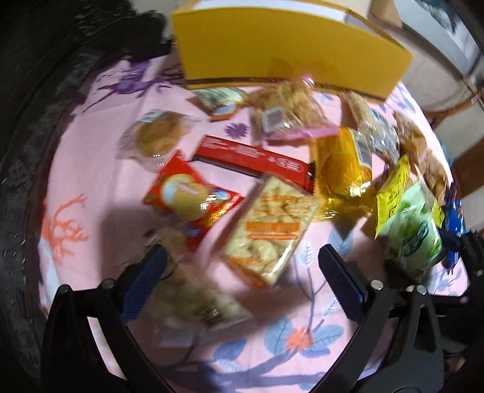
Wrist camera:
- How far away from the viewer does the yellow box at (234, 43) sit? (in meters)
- 0.163 meters
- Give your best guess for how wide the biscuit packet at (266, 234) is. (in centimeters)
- 5.0 centimeters
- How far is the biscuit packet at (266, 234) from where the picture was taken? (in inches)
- 5.2 inches
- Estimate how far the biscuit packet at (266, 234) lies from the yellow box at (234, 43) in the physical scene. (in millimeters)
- 206 millimeters
